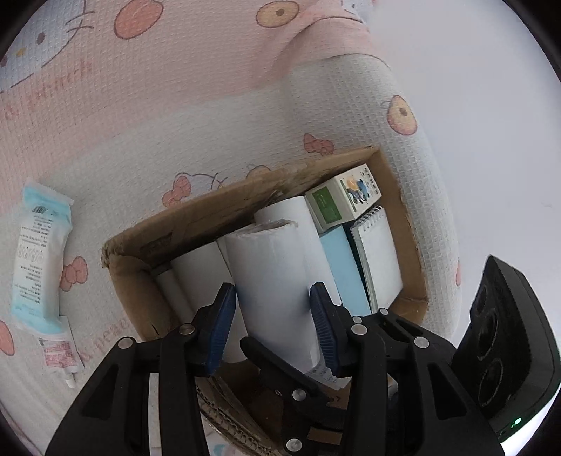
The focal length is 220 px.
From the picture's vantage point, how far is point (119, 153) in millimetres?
223

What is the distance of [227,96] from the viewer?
1.047ft

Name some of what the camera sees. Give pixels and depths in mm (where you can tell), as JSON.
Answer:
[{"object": "patterned cloth", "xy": [140, 122], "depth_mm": 241}, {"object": "open cardboard box", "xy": [210, 218], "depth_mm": 129}, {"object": "pale blue tube", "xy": [38, 263]}, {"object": "white paper roll", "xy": [274, 280], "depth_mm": 110}]

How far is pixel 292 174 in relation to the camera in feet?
0.485

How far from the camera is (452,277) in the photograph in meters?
0.250

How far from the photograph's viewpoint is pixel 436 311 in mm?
267

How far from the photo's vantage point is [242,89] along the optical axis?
32.5 cm

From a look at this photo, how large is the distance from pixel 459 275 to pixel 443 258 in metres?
0.067

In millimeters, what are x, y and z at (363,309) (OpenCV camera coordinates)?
(108, 94, 242)

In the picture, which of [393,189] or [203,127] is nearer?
[393,189]

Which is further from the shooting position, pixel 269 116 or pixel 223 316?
pixel 269 116

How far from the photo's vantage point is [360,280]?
246 mm

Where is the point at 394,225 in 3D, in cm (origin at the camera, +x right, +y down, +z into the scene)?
(16.1, -1.3, 26.5)

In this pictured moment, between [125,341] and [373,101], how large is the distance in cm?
33.4

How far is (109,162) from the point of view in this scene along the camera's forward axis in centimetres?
21.5

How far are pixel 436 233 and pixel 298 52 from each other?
13.39 inches

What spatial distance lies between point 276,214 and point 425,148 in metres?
0.238

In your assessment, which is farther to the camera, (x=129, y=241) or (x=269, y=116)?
(x=269, y=116)
